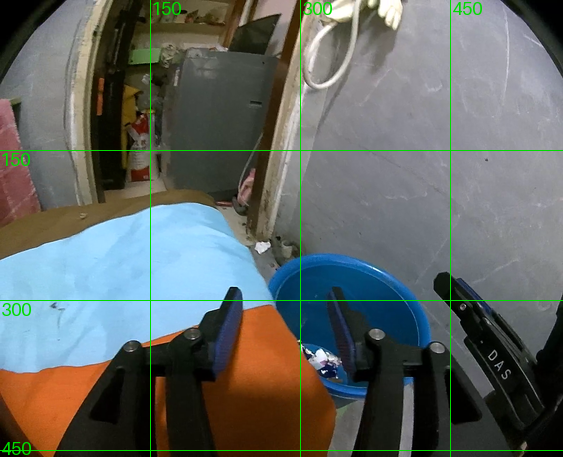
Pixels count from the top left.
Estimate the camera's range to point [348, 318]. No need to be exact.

91 mm

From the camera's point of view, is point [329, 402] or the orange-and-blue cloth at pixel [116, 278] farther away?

The orange-and-blue cloth at pixel [116, 278]

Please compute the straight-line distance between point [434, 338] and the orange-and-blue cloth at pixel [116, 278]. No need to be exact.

741 mm

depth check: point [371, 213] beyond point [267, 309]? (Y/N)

Y

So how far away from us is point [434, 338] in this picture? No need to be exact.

480 mm

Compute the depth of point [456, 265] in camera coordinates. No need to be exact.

423 mm

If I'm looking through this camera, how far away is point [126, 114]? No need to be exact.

964 mm

